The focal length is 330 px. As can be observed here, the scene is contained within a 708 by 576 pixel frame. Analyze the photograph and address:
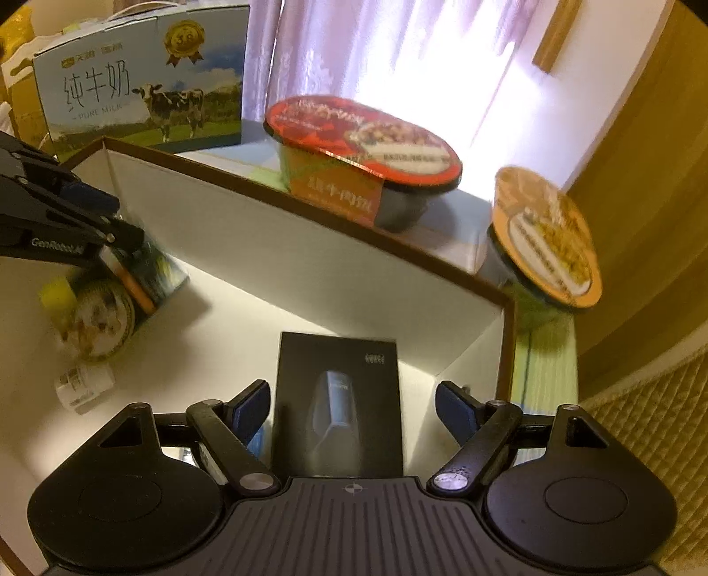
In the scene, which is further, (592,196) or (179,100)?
(592,196)

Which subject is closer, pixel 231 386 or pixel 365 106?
pixel 231 386

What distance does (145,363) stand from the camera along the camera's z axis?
217 mm

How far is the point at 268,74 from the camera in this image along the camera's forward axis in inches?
40.11

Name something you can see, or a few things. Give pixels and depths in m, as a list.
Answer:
- white box floor (213, 337): 0.241 m
- small white bottle (84, 386): 0.187 m
- black shaver box (339, 399): 0.189 m

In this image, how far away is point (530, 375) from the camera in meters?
0.278

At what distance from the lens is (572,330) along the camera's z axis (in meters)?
0.319

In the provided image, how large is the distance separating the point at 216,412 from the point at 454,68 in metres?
1.150

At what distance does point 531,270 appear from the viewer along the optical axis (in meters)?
0.225

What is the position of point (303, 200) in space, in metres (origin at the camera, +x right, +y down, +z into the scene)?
(-0.025, -0.059, 0.178)

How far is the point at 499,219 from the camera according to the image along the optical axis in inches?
9.97

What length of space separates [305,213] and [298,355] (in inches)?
3.36

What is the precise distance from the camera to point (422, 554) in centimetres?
4.0

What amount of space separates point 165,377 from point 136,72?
329 millimetres

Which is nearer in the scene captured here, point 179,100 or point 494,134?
point 179,100

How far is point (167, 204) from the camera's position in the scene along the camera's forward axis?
218mm

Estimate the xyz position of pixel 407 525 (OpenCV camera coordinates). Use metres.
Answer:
(0.010, 0.036, 0.046)

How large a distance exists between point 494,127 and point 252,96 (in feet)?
2.983
